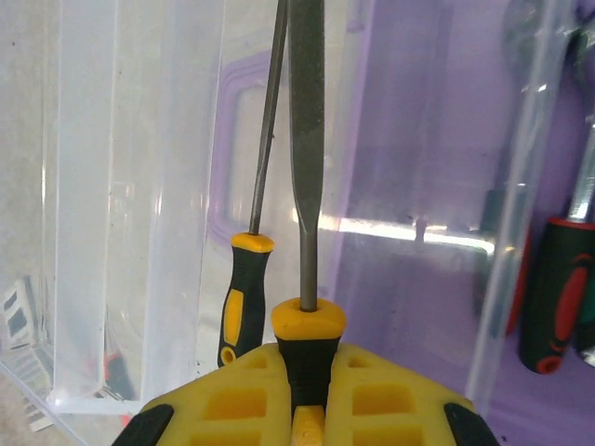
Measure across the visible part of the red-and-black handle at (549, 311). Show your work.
True size ≈ 6.5 cm
Edge pixels: (535, 372), (572, 222)
Size in the image = sqrt((572 - 535)^2 + (372 - 222)^2) = 154 px
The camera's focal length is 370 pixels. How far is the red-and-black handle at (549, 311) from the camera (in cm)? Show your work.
Depth = focal length * true size / size in the image = 370 * 6.5 / 154 = 15.6 cm
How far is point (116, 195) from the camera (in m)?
0.33
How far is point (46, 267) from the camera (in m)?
0.41
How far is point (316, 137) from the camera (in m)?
0.08
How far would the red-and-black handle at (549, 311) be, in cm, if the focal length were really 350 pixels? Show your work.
Depth = focal length * true size / size in the image = 350 * 6.5 / 154 = 14.8 cm
